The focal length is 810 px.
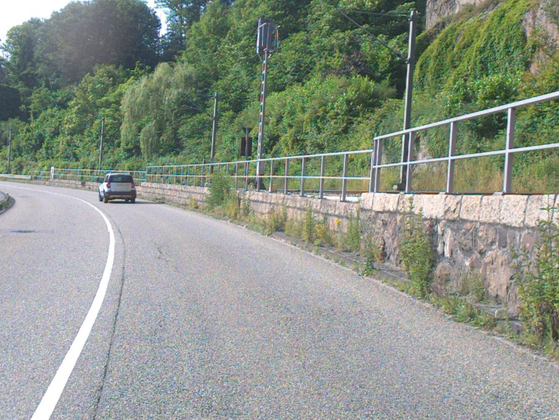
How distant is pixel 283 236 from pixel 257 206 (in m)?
7.16

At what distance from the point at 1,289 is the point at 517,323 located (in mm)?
6708

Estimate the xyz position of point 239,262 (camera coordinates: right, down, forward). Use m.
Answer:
(-0.73, 0.91, 14.73)

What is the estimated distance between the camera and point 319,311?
9.61 m

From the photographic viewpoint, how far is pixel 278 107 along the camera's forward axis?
62175 millimetres

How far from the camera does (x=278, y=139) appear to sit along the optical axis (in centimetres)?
6193

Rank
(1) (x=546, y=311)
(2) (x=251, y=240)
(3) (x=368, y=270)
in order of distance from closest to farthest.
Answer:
(1) (x=546, y=311) → (3) (x=368, y=270) → (2) (x=251, y=240)

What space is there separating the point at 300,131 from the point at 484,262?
148 feet

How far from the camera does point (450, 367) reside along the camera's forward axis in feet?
22.4

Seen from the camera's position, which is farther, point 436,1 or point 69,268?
point 436,1

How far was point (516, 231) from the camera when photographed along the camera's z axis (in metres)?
9.62

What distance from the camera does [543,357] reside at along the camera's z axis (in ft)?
24.5

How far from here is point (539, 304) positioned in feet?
25.3

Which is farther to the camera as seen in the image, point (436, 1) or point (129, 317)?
point (436, 1)

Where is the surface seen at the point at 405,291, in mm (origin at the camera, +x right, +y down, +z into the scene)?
(1721, 1059, 11331)

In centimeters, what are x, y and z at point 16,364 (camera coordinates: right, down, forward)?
(-219, 123, 666)

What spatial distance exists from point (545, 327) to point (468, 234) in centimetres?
326

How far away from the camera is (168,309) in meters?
9.60

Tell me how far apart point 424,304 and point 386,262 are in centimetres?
378

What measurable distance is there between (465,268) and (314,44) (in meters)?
63.3

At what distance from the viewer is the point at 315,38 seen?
72218 mm

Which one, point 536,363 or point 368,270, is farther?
point 368,270

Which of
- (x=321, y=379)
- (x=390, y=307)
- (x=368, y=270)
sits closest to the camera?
(x=321, y=379)
